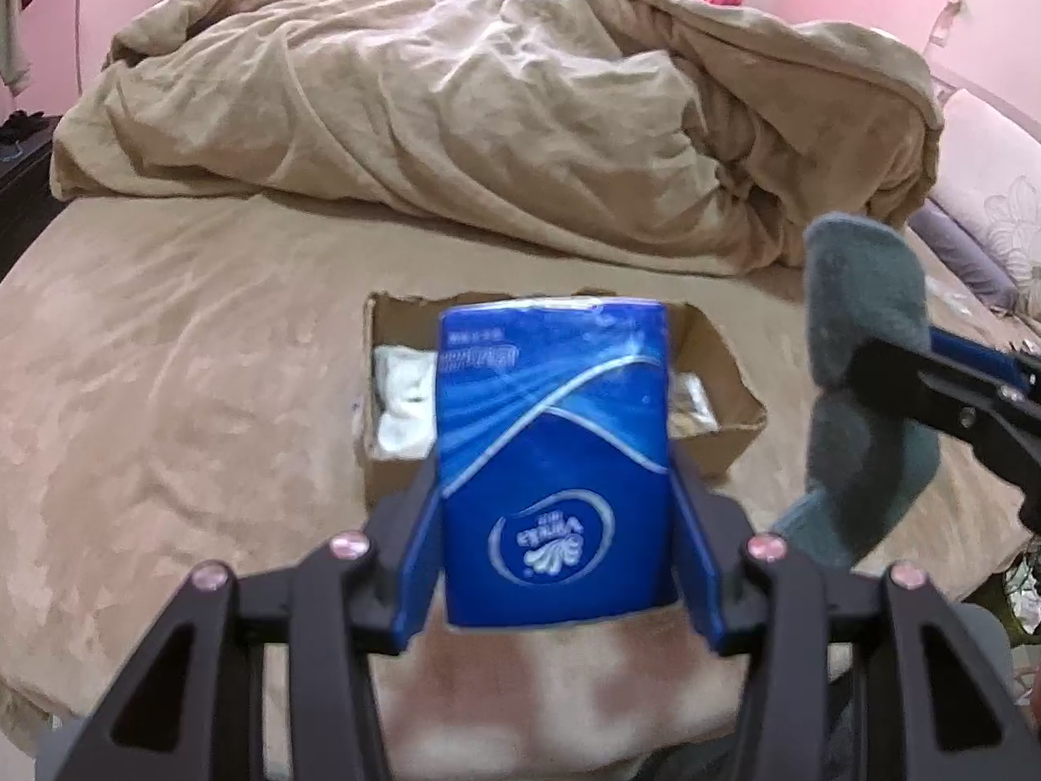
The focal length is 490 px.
Question: Which object has the greater depth, the blue tissue pack or the rumpled beige duvet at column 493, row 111?
Answer: the rumpled beige duvet

Question: How wide does the hand have to open to take the blue tissue pack in cm?
Answer: approximately 5.0 cm

Question: Depth reading at the white cloth in cm?
Answer: approximately 28.9 cm

Question: Where along the depth axis is the open cardboard box, counting from the camera in cm?
Answer: approximately 34.4 cm

Question: How far does the bed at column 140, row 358 lie from the point of view of this shot in cm?
Answer: approximately 28.0 cm

